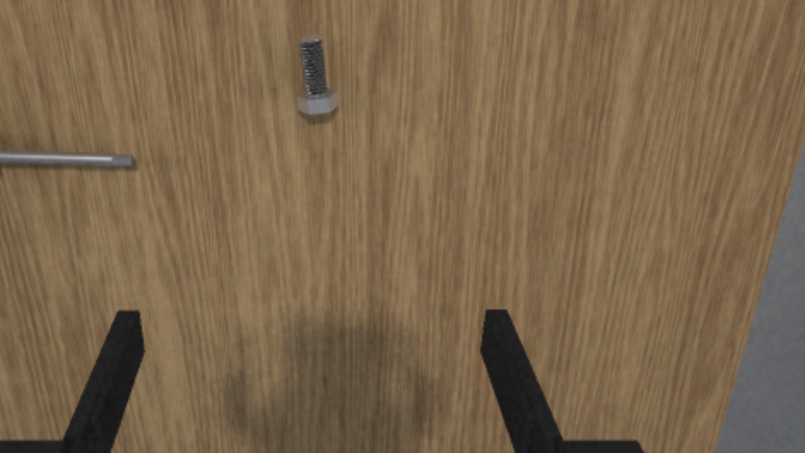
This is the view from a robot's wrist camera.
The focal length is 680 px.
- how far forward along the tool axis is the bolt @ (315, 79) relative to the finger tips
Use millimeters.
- ~213 millimeters.
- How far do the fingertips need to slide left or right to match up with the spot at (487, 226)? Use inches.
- 4.2 inches right.
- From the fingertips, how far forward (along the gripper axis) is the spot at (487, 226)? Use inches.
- ~9.1 inches.
